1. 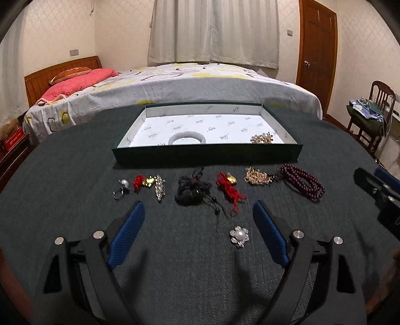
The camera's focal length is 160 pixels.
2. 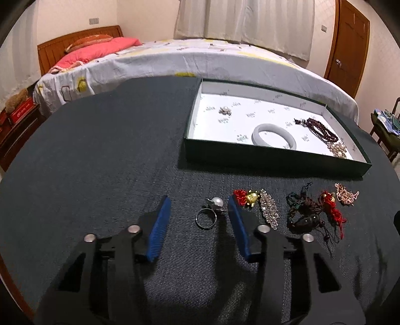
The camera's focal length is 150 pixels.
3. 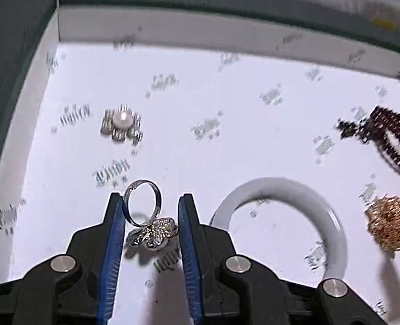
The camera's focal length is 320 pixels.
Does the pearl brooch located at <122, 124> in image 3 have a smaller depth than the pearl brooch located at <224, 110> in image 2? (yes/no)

Yes

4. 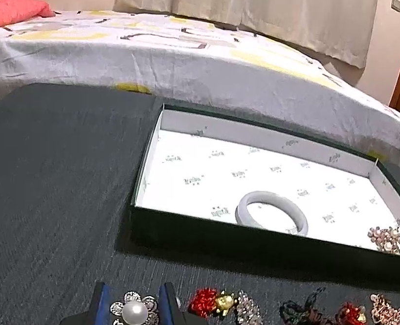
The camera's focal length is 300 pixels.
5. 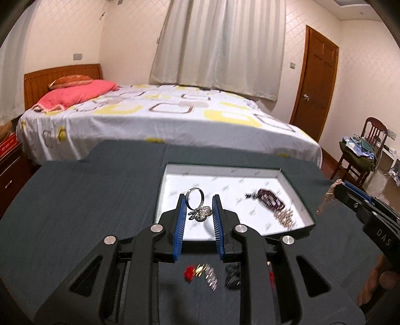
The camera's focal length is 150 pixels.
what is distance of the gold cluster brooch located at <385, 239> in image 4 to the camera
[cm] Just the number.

27.6

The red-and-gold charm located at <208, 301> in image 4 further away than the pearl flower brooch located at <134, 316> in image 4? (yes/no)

Yes

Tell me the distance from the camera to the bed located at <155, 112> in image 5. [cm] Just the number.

65.1

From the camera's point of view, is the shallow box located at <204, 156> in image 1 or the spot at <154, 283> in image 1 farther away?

shallow box located at <204, 156> in image 1

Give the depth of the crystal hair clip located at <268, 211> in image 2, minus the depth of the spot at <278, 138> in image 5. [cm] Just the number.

-48.2

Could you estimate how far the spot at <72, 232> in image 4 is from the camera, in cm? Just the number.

20.5

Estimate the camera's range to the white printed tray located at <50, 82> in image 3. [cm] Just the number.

17.1

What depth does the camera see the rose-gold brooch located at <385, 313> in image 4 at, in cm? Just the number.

19.7

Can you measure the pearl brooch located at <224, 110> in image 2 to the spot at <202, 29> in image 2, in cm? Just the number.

180.7

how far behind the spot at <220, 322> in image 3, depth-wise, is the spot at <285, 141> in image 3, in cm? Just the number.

11.6

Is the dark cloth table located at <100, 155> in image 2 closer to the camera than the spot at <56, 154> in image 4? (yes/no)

Yes

